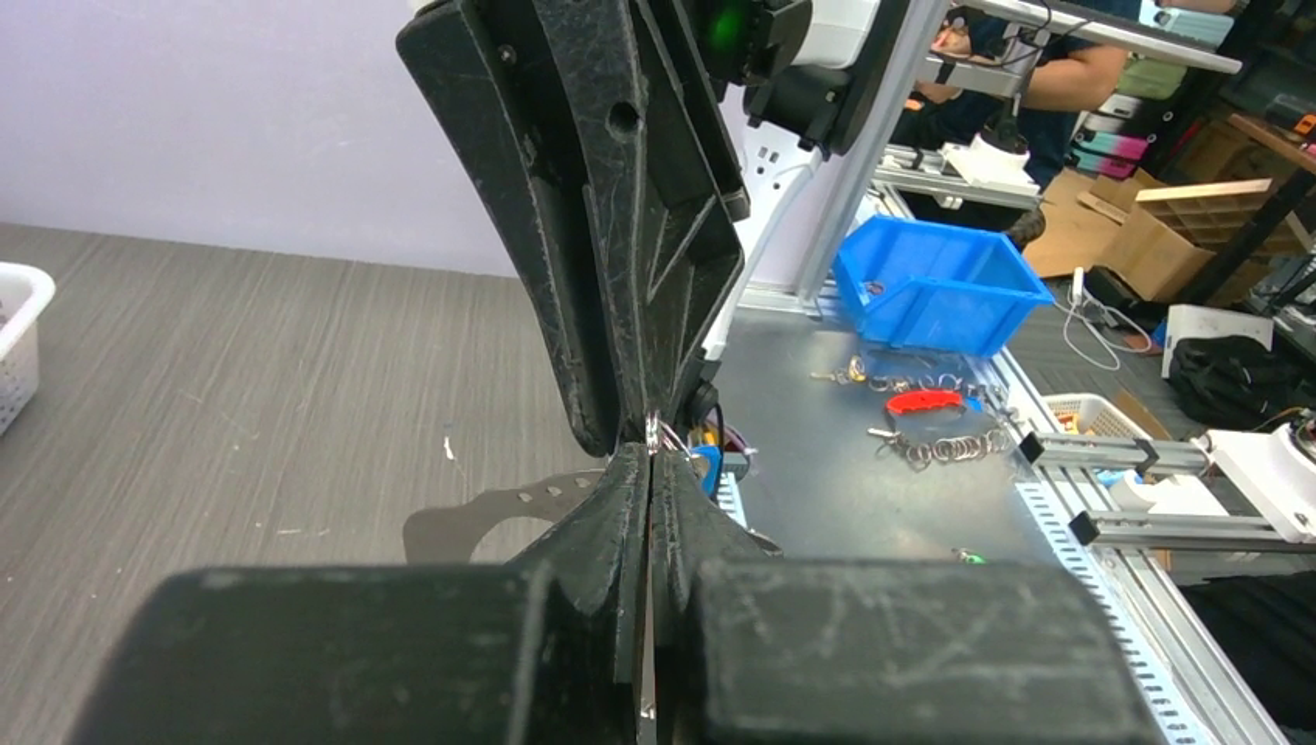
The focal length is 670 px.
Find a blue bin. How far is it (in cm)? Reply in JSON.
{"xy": [956, 294], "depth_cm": 84.0}
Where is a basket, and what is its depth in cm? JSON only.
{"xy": [30, 283], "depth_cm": 53.3}
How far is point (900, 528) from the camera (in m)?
0.673
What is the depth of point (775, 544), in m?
0.630
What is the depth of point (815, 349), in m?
0.866
